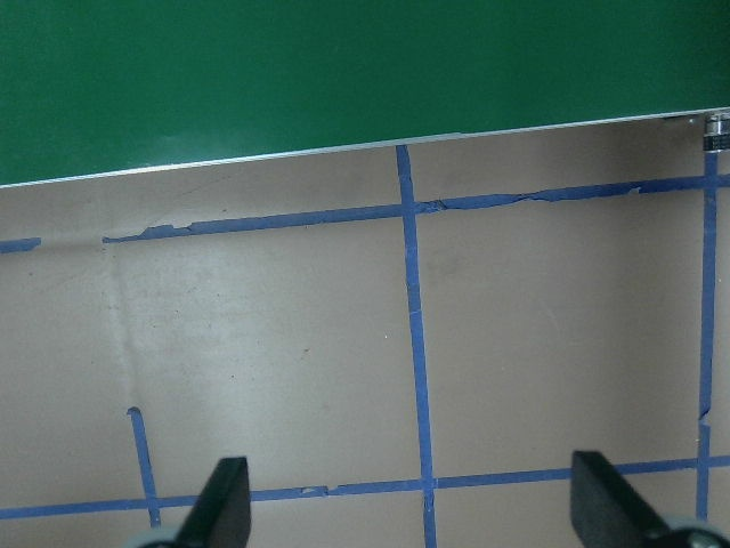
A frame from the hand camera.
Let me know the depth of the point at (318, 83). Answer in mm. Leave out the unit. 338
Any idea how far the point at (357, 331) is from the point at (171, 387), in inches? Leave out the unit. 6.6
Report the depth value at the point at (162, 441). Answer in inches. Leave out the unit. 18.2
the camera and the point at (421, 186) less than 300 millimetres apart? no
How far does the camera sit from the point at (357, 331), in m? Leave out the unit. 0.441
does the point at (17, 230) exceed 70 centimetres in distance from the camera no
